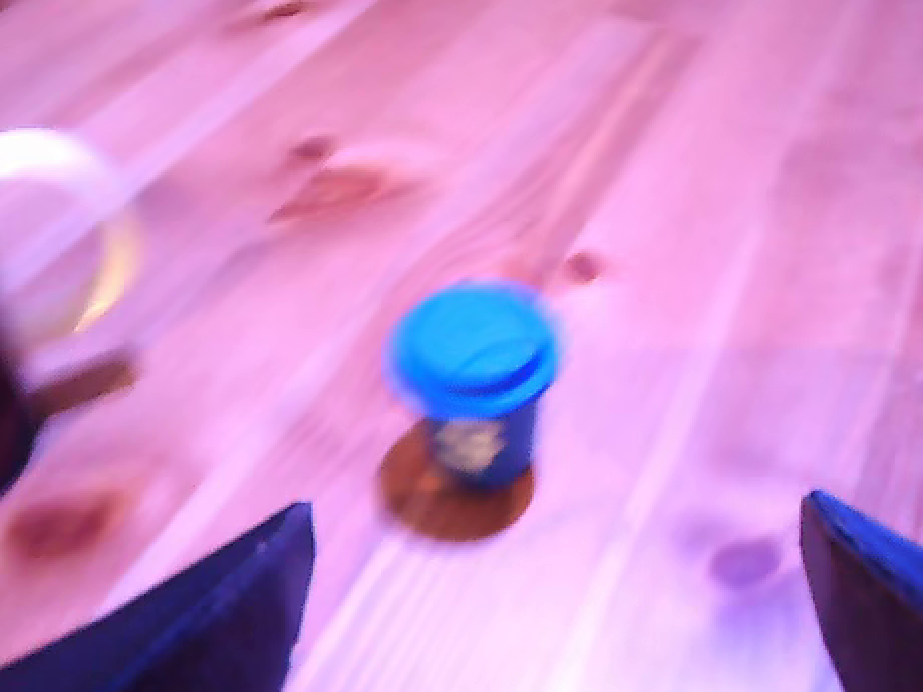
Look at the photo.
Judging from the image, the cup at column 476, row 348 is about 4.5 centimeters long.
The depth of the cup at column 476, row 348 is 18.6 centimeters.
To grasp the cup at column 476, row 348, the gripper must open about 3.1 centimeters.
